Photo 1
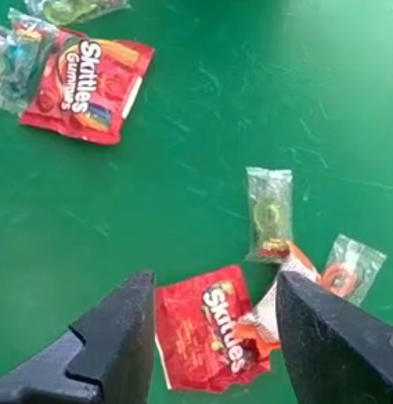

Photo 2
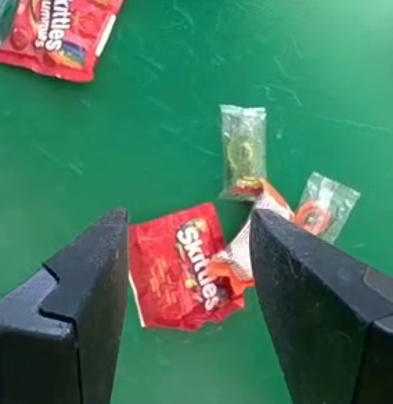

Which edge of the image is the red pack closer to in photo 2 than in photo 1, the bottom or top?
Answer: top
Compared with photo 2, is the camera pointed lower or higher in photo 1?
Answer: higher
